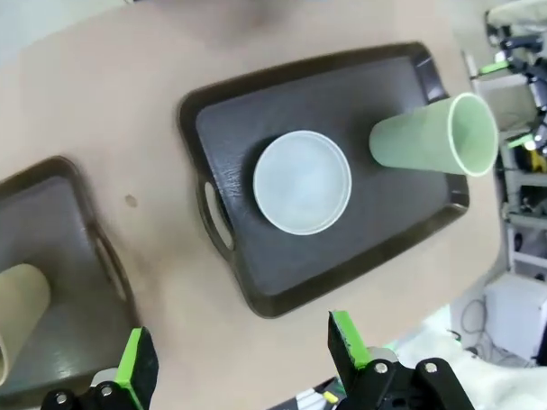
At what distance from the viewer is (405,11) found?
44.5cm

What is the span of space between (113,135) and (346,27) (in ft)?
1.138

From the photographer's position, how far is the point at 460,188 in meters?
0.480

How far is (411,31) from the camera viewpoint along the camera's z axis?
0.451 metres

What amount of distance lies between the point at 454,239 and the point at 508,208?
1.734 m

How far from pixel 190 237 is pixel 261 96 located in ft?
0.626

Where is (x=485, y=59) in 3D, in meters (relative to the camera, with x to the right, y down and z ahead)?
(1.383, -0.957, 1.671)

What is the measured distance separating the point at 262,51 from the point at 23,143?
0.319 m

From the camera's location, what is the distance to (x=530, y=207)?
1584 millimetres

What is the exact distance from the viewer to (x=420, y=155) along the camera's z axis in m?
0.337

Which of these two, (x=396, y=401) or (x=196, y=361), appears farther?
(x=196, y=361)

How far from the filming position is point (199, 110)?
1.192 ft

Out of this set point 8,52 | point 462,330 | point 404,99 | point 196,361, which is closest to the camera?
point 196,361

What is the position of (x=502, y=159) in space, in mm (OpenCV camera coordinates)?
(1439, -294, 1694)

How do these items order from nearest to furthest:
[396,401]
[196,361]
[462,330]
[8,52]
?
[396,401], [196,361], [8,52], [462,330]

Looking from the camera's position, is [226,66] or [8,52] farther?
[8,52]

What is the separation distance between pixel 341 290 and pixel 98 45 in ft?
1.497

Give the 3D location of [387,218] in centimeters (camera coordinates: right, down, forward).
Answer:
(16.5, 1.9, 45.4)

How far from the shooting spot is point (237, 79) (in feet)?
1.152

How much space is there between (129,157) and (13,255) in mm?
197

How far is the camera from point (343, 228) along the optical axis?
432mm

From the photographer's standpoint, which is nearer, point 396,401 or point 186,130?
point 396,401

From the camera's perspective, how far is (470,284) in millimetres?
539
